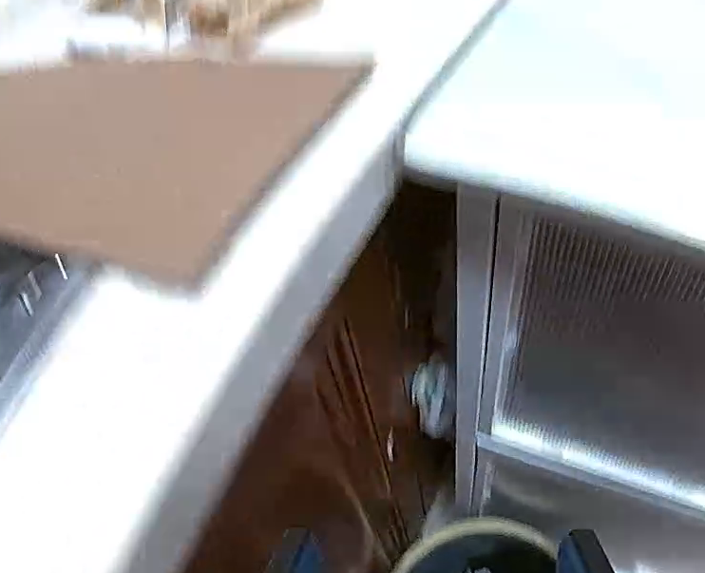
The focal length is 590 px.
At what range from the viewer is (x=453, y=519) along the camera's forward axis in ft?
2.297

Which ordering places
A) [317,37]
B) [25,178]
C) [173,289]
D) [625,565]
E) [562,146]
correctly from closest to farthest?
[173,289] → [562,146] → [25,178] → [317,37] → [625,565]

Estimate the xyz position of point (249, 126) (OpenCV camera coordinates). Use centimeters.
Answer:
(-5.0, -7.8, 27.1)

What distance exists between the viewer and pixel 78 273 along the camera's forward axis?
0.235 m

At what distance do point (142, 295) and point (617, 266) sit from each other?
0.756ft

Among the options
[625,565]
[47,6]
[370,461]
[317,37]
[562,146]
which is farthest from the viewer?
[625,565]

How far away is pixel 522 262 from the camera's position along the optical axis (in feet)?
1.051

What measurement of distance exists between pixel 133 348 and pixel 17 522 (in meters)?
0.077

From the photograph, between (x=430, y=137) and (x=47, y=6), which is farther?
(x=47, y=6)

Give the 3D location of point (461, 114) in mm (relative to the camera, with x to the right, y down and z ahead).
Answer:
(50, -84, 270)

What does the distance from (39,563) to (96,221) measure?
0.148m

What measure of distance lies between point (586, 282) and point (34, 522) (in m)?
0.292

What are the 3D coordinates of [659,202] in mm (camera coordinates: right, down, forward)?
(127, -40, 220)

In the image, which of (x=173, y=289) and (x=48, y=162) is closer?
(x=173, y=289)

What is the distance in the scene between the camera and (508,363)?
0.408 meters

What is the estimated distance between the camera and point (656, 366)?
1.088ft

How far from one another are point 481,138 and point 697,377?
20.8 centimetres

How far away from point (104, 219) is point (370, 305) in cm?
17.1

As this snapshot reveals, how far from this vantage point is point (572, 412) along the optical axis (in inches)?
16.77

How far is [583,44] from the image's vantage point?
12.11 inches

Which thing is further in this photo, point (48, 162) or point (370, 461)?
point (370, 461)

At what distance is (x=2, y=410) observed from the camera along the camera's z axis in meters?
0.199

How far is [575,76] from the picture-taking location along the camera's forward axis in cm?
28.5
